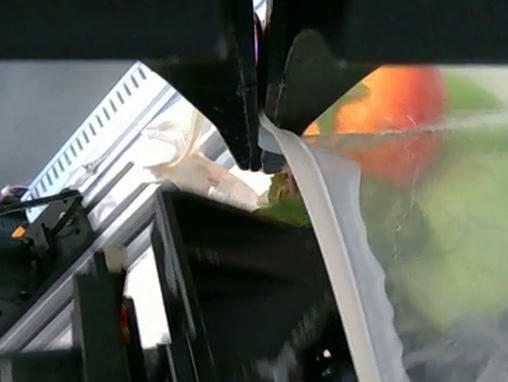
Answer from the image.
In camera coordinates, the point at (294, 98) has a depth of ninety-three millimetres.
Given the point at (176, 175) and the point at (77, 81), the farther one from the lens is the point at (77, 81).
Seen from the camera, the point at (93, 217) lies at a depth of five hundred thirty-two millimetres.
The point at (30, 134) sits six hundred sixteen millimetres from the camera.
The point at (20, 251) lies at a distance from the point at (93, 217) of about eighty-three millimetres.
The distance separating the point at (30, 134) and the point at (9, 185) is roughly sixty-three millimetres.
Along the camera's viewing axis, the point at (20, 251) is five hundred thirty-eight millimetres out.
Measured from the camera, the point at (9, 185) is six hundred twenty-one millimetres away.
